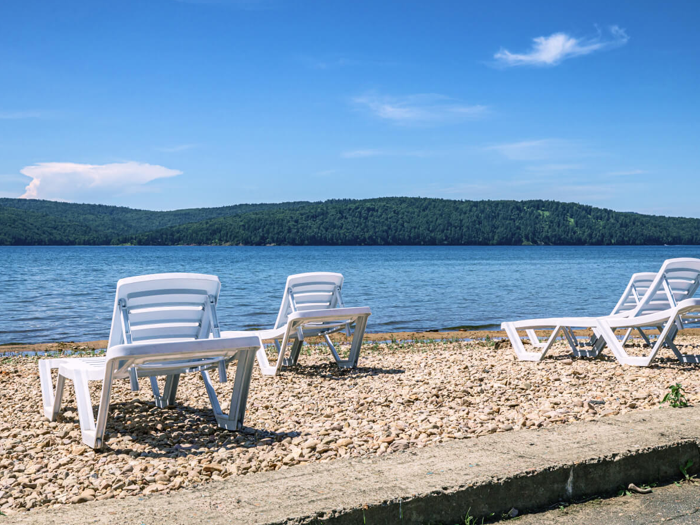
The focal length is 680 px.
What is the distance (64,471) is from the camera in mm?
4007

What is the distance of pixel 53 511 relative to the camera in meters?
2.95

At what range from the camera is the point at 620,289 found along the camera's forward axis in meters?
35.5

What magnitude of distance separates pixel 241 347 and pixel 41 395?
3473 mm

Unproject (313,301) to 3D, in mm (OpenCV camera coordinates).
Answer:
(-453, 480, 8462)

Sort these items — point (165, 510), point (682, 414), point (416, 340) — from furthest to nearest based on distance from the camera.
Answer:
point (416, 340) → point (682, 414) → point (165, 510)

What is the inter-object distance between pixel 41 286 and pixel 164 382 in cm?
3188

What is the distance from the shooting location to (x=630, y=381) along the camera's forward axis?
6867 mm

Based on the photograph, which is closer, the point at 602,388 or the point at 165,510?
the point at 165,510

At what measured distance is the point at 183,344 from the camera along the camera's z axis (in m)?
4.42

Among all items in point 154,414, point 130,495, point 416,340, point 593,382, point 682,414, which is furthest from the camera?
point 416,340

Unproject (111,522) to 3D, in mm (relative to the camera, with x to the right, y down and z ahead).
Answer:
(-964, 1052, 2752)

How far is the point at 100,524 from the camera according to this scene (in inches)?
108

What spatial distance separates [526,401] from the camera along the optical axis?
5.72 metres

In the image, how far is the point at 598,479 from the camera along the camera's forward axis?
11.5ft

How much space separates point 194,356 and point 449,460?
194cm

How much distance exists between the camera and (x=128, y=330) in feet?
16.2

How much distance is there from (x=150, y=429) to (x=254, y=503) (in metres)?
2.40

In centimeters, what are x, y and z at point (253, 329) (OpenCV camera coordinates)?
(-250, 174, 1766)

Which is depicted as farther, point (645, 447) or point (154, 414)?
point (154, 414)

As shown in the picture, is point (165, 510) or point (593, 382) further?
point (593, 382)

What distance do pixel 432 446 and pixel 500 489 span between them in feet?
2.21

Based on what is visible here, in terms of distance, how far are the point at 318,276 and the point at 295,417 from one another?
3118mm
